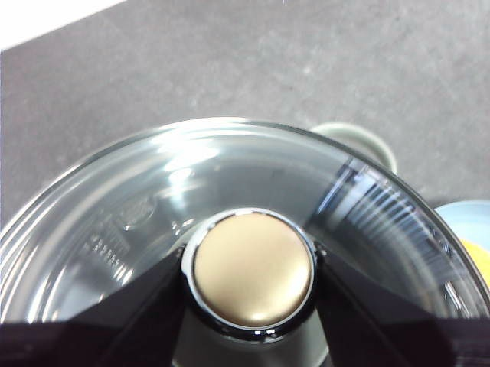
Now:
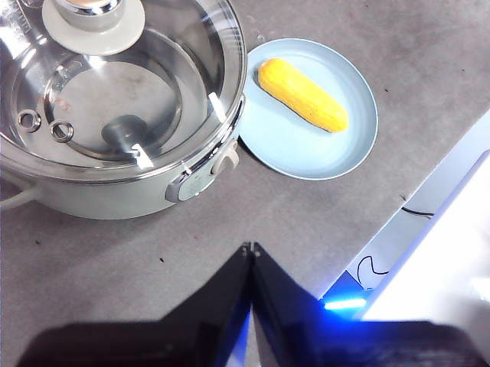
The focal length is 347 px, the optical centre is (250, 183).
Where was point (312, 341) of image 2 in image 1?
on the gripper
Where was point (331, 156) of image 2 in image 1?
out of view
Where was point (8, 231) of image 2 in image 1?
out of view
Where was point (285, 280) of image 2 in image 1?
on the gripper
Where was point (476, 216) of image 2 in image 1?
out of view
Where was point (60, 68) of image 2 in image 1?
hidden
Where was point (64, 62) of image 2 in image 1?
hidden
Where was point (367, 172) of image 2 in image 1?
out of view
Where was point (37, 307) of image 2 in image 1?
out of view
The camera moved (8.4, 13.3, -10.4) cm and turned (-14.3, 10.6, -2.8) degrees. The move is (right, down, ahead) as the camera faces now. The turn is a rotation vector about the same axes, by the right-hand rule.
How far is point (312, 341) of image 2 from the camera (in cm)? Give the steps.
Same point in image 1: it moves with the camera, so can't triangulate
Depth by eye ≈ 5.3 cm
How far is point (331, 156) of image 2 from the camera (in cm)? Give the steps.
Same point in image 1: out of view, so can't triangulate
Depth by eye ≈ 44.6 cm
